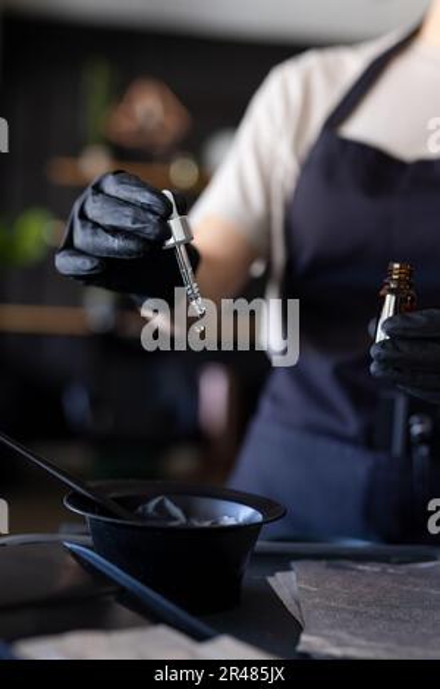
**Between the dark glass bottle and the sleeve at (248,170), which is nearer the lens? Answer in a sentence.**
Of the dark glass bottle and the sleeve at (248,170), the one nearer the lens is the dark glass bottle.

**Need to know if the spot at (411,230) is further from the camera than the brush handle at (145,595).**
yep

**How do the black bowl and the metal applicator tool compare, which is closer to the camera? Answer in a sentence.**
Checking the black bowl against the metal applicator tool, the one with less depth is the black bowl.

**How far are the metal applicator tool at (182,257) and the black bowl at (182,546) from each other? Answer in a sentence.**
A straight line from the metal applicator tool at (182,257) to the black bowl at (182,546) would be 0.226 meters long.

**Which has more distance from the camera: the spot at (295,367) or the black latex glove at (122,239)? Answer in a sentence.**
Looking at the black latex glove at (122,239) and the spot at (295,367), the one further back is the spot at (295,367).

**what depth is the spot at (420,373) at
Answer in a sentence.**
In camera coordinates, the spot at (420,373) has a depth of 0.971 meters.

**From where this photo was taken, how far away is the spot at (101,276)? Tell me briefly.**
The spot at (101,276) is at a depth of 1.107 meters.

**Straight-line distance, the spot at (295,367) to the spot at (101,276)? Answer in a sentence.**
The spot at (295,367) and the spot at (101,276) sit about 0.284 meters from each other.

